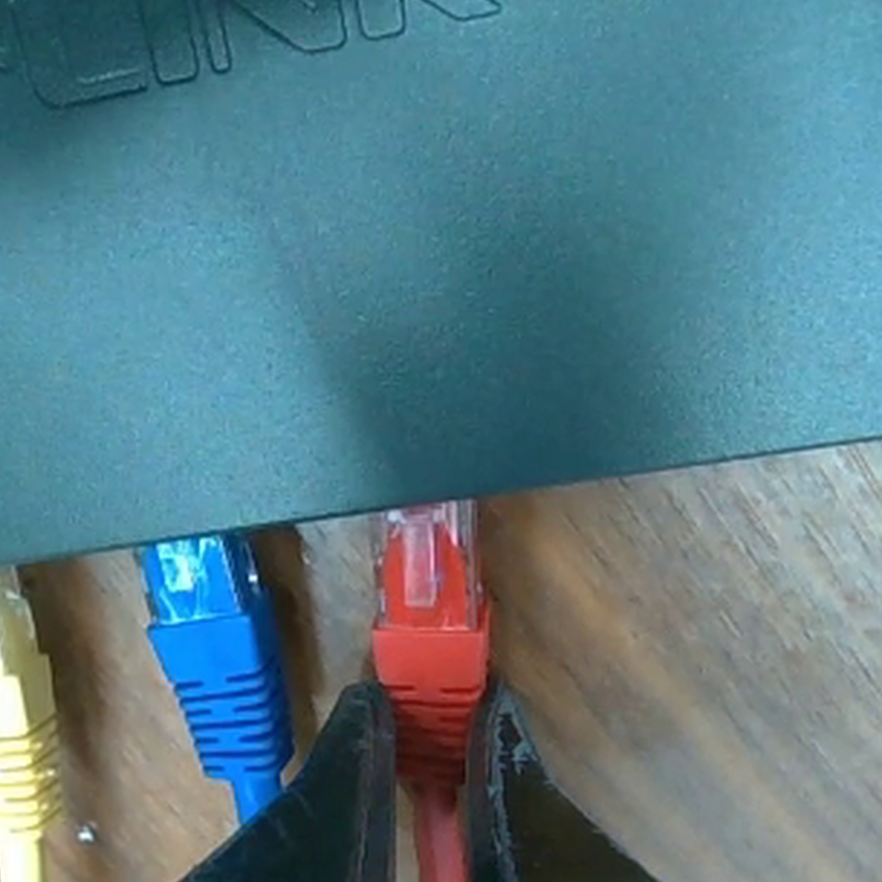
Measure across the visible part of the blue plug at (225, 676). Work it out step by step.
Physical size ~ 1.3 cm
Edge pixels: (176, 687), (280, 665)
Apparent size = sqrt((280 - 176)**2 + (687 - 665)**2) = 106 px
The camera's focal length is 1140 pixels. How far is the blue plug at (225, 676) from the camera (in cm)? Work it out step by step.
Depth = focal length * physical size / apparent size = 1140 * 1.3 / 106 = 14.0 cm
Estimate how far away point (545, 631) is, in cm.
14.7
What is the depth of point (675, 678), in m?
0.15
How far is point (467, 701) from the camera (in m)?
0.13
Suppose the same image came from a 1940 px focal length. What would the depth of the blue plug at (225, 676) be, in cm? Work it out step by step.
Depth = focal length * physical size / apparent size = 1940 * 1.3 / 106 = 23.8 cm
